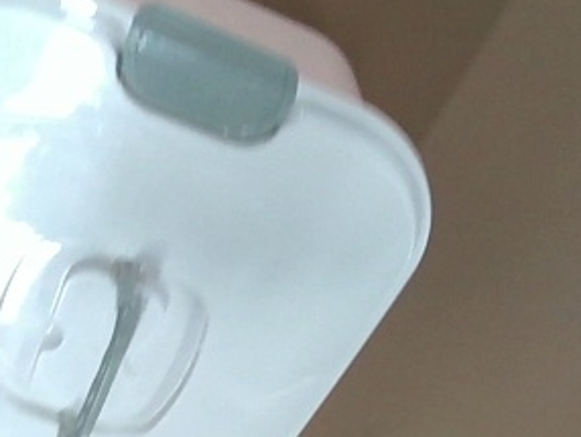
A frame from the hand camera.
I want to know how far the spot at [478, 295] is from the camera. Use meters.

About 0.560 meters.

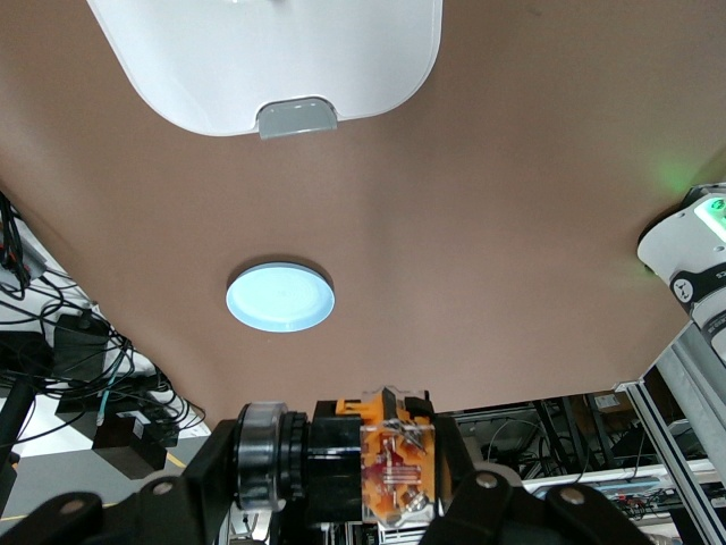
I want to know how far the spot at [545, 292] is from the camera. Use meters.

About 0.862 meters.

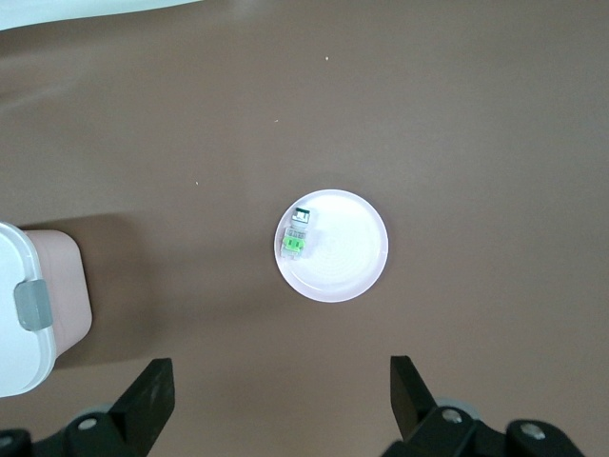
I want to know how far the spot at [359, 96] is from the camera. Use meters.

About 0.598 meters.

